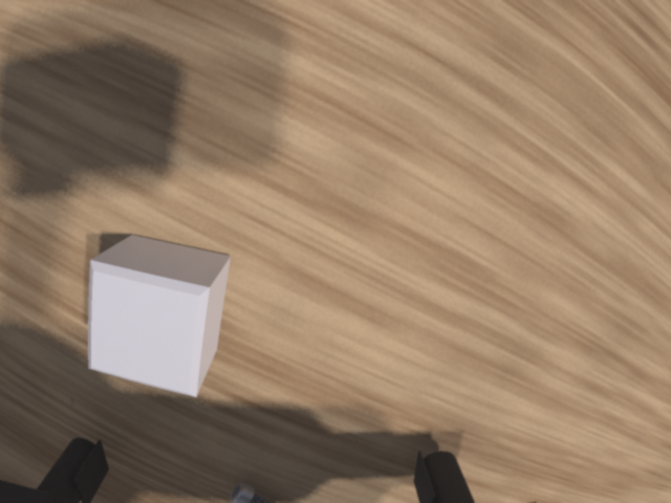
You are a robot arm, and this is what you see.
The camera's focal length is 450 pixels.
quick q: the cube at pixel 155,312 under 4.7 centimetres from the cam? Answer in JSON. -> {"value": false}
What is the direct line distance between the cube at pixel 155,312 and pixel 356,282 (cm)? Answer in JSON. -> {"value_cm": 4.7}
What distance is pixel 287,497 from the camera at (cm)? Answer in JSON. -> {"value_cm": 12.3}
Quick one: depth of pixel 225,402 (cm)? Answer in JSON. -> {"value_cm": 11.4}
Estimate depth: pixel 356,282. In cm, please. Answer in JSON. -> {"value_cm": 10.6}
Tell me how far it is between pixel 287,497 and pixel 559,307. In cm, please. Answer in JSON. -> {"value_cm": 9.7}
